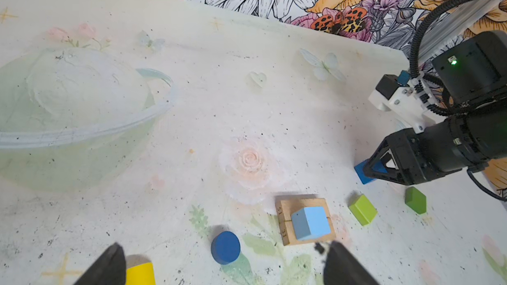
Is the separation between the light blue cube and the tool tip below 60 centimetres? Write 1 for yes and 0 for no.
1
